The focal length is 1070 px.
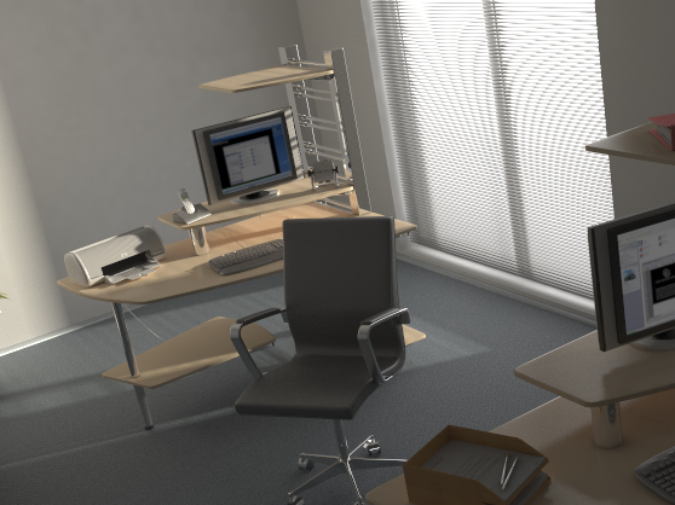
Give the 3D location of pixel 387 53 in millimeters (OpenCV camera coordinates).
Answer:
(304, -1193, 6450)

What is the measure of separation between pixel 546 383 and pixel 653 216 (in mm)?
557

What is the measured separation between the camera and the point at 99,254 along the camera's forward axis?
510cm

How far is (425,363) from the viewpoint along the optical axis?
5.36 meters

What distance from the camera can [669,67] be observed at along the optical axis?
14.6ft

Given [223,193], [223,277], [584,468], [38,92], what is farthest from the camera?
[38,92]

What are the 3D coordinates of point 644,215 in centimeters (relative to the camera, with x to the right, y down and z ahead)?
(85, -10, 293)

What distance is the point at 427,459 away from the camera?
288cm

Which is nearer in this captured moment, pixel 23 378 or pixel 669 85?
pixel 669 85

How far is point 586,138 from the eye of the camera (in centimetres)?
517

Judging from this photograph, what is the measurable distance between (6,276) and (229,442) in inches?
88.2

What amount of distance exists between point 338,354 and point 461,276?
6.92ft

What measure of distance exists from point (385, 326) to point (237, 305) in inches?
99.2

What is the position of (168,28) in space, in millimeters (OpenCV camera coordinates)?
(-1026, -1373, 6702)

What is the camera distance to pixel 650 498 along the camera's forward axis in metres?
2.63

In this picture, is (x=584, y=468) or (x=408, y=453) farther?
(x=408, y=453)

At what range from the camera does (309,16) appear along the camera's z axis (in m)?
7.01

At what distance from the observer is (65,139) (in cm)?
652

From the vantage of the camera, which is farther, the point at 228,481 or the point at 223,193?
the point at 223,193

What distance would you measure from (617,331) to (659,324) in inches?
5.5

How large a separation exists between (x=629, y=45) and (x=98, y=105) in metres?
3.33

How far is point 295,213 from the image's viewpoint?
5668mm

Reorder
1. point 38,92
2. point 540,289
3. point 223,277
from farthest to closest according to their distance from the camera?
point 38,92 > point 540,289 > point 223,277
